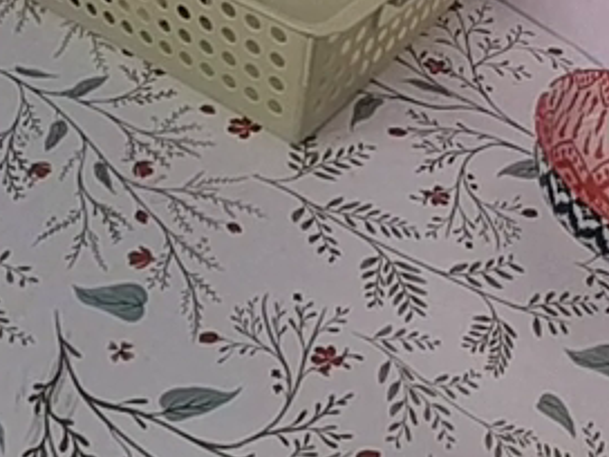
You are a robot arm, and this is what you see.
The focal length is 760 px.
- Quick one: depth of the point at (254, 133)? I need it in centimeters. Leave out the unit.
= 40.2
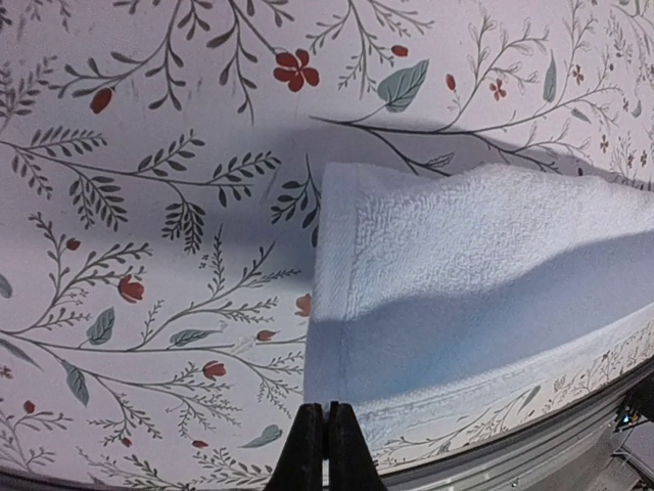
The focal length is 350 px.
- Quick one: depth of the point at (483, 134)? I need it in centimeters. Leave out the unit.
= 16.5
